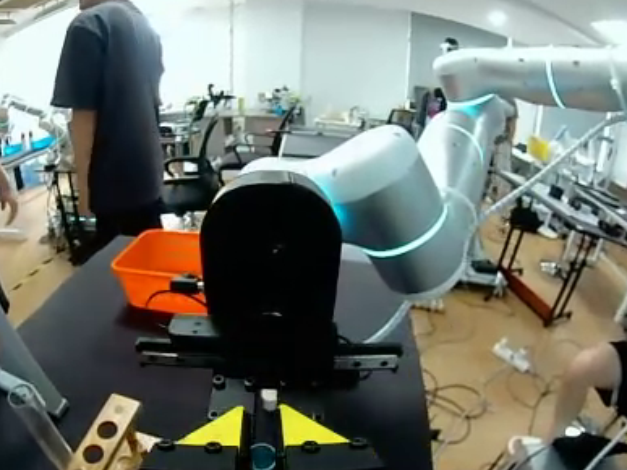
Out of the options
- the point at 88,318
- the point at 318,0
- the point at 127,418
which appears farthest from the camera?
the point at 318,0

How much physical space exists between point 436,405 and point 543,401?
2.169 ft

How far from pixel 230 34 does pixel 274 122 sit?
2.043m

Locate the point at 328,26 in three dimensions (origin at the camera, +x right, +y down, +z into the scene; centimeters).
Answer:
(32.8, -306.7, 440.1)

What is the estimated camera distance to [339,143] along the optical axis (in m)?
2.202

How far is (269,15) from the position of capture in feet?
14.106

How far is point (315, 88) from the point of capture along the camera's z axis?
4.790 metres

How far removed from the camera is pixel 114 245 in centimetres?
72.8

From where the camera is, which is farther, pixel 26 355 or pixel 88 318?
pixel 88 318

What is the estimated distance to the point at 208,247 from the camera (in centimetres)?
15.3

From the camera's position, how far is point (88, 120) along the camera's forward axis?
758 mm

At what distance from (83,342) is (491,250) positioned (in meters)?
3.110

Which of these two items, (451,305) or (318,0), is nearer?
(451,305)

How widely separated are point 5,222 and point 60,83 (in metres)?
3.069

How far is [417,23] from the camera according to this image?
4.357 m

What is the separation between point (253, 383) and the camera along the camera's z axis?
0.153 metres

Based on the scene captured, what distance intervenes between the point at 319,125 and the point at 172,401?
10.959 ft

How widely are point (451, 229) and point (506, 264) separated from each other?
8.934ft

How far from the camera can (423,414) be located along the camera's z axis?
1.334ft

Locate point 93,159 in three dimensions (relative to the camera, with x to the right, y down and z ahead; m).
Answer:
(-0.611, -0.237, 0.820)

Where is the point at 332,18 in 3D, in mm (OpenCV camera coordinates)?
(407, -3188, 4344)

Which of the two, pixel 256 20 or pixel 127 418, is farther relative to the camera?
pixel 256 20

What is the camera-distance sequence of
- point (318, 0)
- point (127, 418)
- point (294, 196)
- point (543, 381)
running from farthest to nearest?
point (318, 0)
point (543, 381)
point (127, 418)
point (294, 196)
